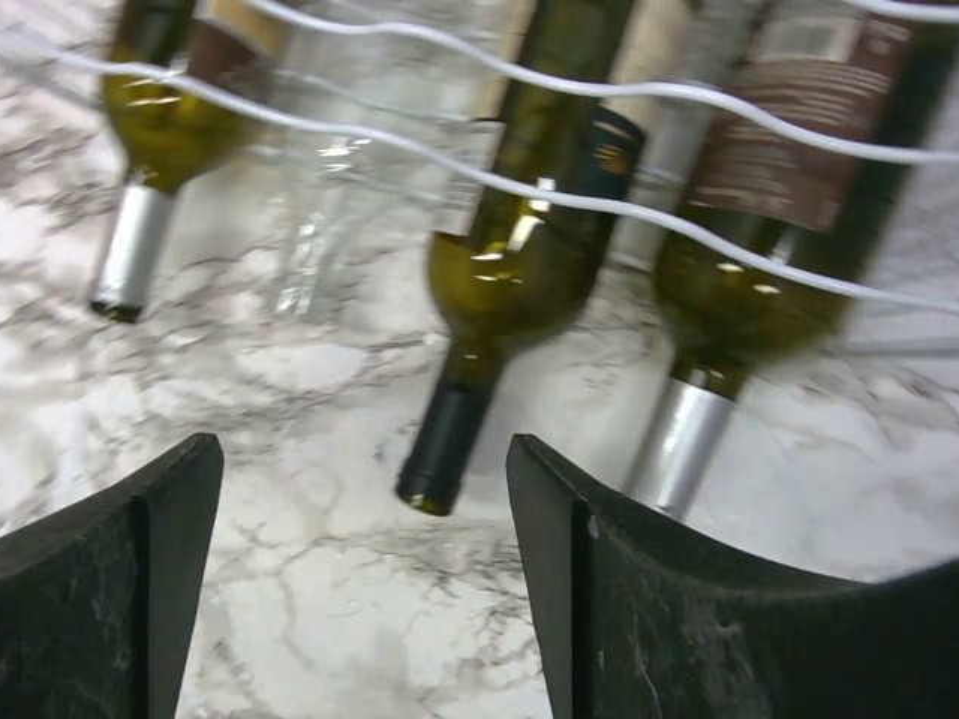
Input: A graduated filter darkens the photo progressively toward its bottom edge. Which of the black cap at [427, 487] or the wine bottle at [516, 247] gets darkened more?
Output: the black cap
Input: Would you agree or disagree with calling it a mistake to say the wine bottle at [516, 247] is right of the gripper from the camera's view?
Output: disagree
